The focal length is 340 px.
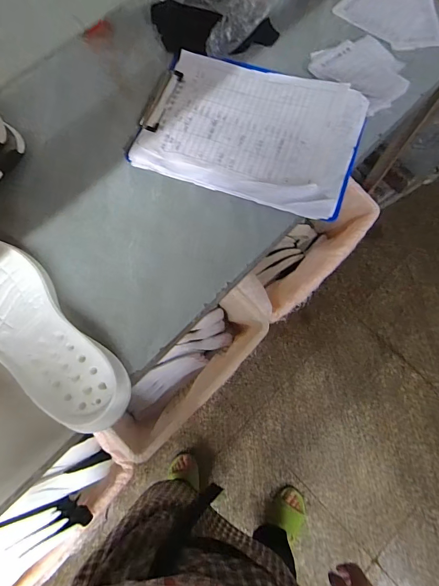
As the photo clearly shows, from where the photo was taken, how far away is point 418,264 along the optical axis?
1.506 meters

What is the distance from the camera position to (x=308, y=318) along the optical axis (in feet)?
4.606

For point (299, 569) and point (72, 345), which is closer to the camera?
point (72, 345)

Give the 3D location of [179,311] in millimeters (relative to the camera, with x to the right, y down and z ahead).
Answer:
(-50, 23, 428)

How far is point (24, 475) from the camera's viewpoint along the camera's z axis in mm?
384

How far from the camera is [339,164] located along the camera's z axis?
471 mm

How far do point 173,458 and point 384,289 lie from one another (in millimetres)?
1064

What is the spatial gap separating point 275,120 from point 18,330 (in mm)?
449

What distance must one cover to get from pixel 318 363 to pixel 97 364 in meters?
1.121

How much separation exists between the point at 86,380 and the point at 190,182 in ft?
0.958

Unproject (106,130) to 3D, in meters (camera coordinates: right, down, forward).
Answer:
(-0.167, -0.241, 0.504)

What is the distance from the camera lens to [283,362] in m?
1.350

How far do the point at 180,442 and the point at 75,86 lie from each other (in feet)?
3.757

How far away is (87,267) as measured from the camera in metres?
0.444

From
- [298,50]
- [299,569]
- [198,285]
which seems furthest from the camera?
[299,569]

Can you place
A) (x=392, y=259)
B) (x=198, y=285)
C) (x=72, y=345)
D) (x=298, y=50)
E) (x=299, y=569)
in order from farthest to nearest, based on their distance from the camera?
(x=392, y=259) > (x=299, y=569) > (x=298, y=50) > (x=198, y=285) > (x=72, y=345)

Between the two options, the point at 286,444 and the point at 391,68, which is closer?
the point at 391,68

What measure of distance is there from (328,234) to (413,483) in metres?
0.936

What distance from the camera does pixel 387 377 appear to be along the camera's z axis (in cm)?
132.7

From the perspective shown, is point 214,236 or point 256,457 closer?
point 214,236

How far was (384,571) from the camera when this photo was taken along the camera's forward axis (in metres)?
1.150

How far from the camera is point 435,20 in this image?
1.806 feet

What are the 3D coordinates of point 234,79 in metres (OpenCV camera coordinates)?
(0.024, -0.326, 0.519)
